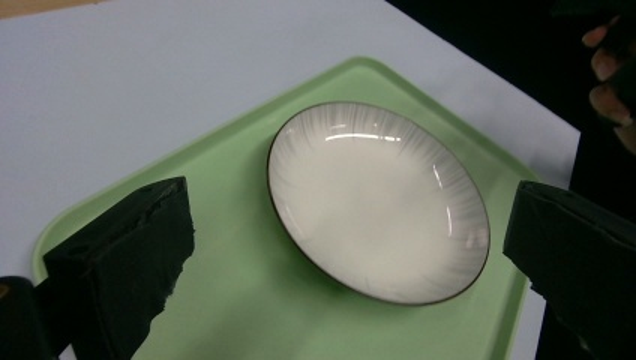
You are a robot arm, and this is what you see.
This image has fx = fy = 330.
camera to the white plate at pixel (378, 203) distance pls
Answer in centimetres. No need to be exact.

28

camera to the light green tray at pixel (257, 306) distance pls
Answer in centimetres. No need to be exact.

20

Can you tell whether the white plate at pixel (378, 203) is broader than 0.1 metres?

Yes.

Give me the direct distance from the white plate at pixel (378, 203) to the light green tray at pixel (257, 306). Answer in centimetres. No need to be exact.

13

